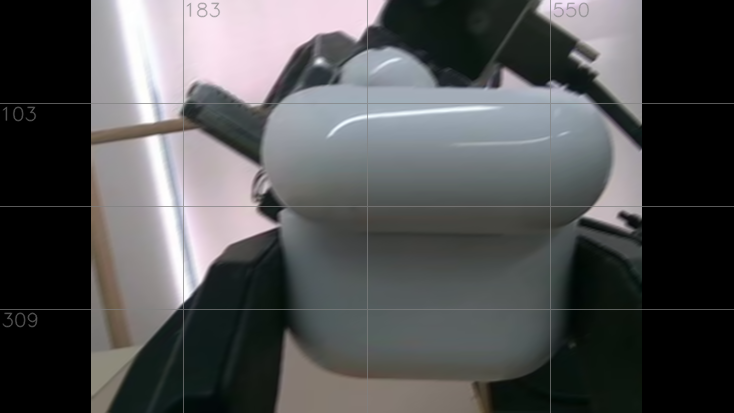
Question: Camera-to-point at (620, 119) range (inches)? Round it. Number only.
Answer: 8

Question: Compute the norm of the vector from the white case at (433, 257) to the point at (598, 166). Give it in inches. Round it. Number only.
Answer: 1

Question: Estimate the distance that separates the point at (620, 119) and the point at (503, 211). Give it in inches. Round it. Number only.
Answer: 6

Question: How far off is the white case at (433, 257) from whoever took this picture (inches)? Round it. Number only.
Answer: 3

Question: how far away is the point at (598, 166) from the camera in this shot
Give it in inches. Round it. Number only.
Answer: 3

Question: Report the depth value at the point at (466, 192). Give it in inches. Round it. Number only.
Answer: 3

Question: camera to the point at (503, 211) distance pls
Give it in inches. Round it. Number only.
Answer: 3

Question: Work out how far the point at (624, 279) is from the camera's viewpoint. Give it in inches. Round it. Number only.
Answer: 3

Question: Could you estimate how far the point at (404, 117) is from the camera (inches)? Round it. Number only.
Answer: 3

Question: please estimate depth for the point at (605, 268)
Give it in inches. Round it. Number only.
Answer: 3

